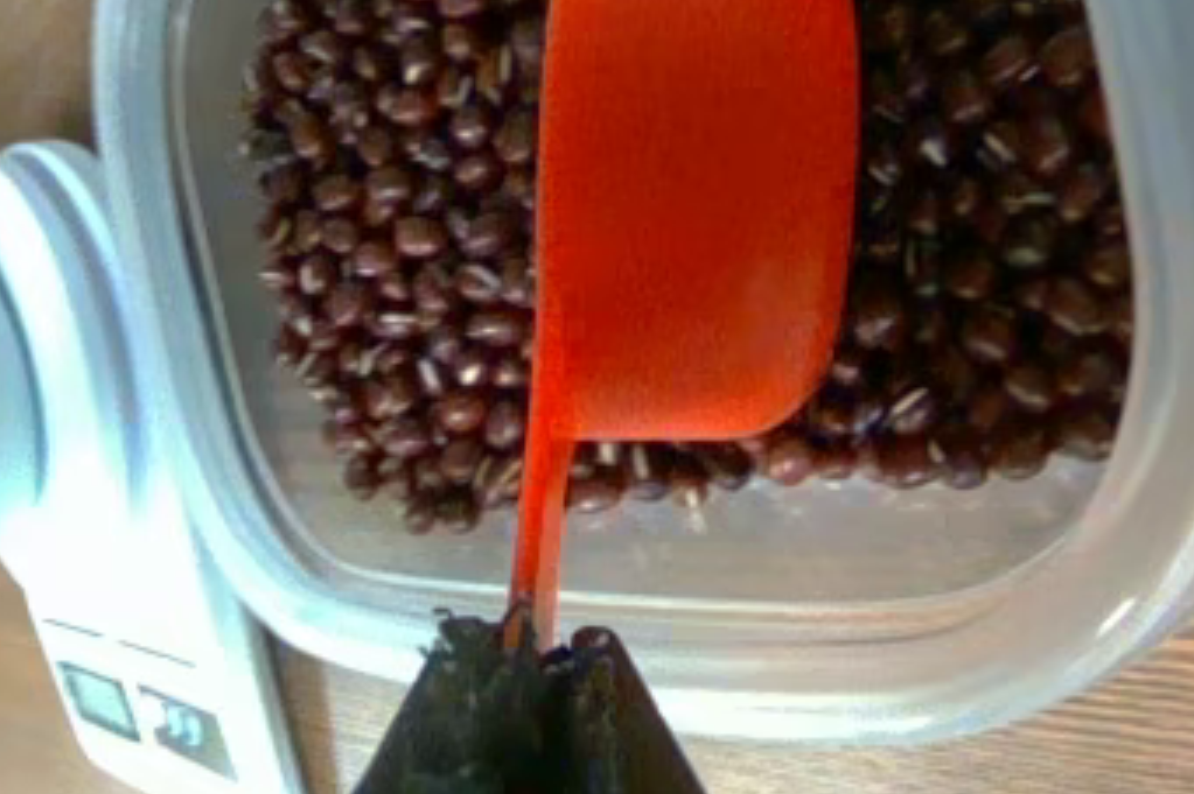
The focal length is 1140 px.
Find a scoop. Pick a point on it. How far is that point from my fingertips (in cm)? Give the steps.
Where the fingertips would meet: at (548, 684), depth ~ 9.5 cm
Scoop: at (695, 113), depth ~ 11.1 cm
Ahead = object depth - fingertip depth = 11.1 - 9.5 = 1.6 cm
Right of the fingertips ~ 1.4 cm
Down from the fingertips ~ -5.0 cm
Total distance = sqrt(ahead**2 + right**2 + down**2) = sqrt(1.6**2 + 1.4**2 + (-5.0)**2) = 5.4 cm
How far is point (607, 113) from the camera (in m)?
0.11
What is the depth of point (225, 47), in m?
0.18
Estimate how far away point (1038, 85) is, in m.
0.12
